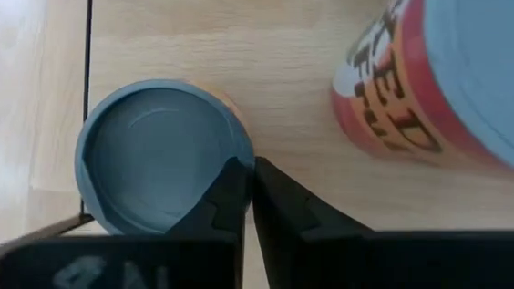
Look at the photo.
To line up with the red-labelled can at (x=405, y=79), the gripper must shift right.
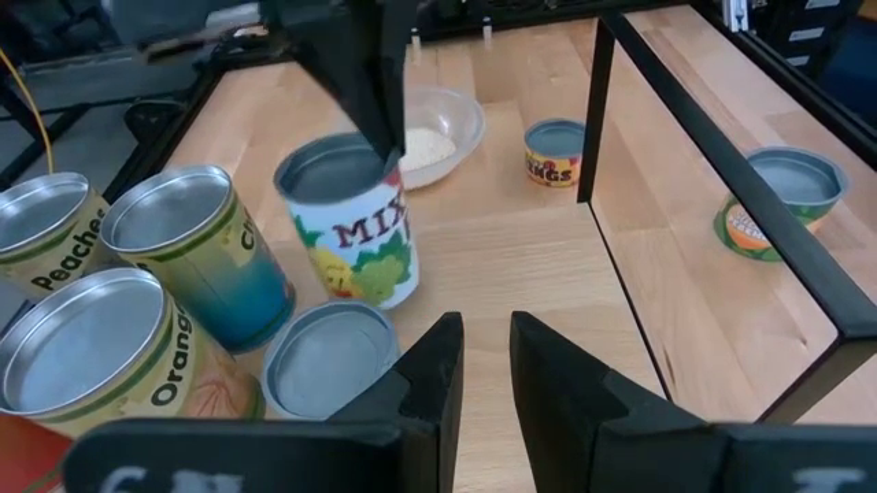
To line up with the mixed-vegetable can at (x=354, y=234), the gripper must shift left.
